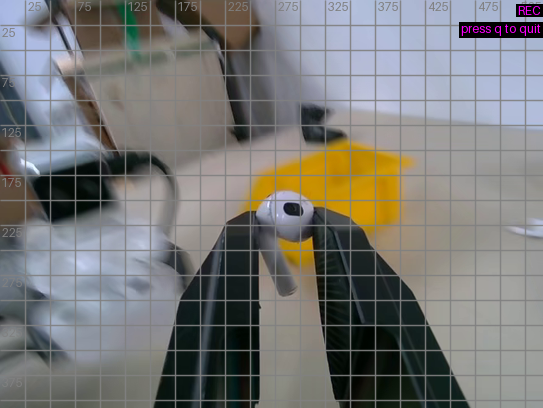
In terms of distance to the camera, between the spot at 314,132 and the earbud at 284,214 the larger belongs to the spot at 314,132.
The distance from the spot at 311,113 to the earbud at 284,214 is 746 millimetres.
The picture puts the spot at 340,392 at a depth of 67 millimetres.
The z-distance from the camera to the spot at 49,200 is 194 millimetres.
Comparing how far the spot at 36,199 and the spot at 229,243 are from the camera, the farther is the spot at 36,199.
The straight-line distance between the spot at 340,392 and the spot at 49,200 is 193 millimetres.
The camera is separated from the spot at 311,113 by 803 millimetres.
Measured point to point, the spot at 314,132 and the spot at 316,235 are 725 millimetres apart.
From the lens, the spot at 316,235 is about 93 millimetres away.
